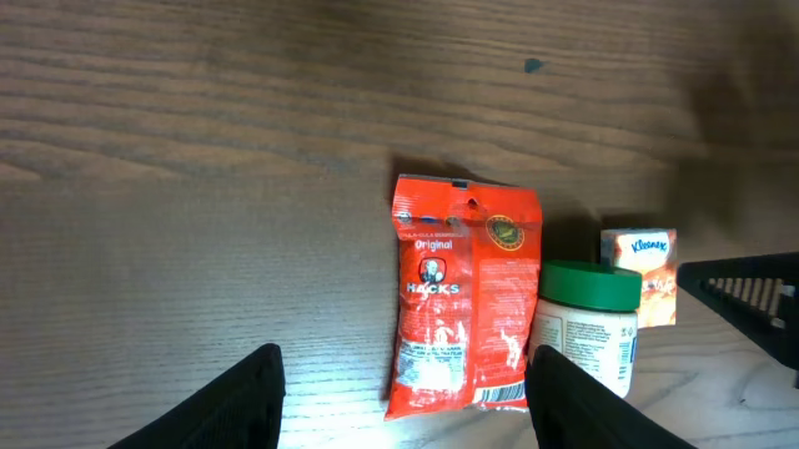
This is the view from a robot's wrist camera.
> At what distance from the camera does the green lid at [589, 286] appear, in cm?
25.5 centimetres.
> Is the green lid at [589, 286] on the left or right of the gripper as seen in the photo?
Right.
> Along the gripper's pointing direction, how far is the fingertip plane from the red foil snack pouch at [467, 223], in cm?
16.8 centimetres.
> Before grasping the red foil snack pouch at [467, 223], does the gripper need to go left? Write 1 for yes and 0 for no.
0
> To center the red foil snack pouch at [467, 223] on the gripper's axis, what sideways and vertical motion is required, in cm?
4.2 centimetres to the right, 4.4 centimetres down.
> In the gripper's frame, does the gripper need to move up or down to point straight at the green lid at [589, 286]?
Down.
